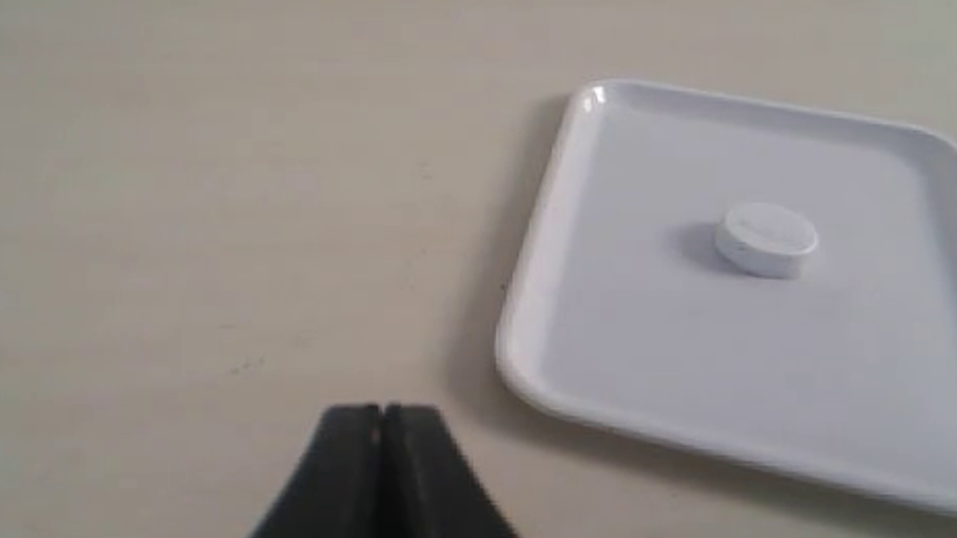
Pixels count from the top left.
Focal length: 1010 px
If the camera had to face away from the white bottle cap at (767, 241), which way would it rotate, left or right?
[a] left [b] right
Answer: [a] left
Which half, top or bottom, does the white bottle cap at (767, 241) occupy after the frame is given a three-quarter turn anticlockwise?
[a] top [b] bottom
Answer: [b] bottom
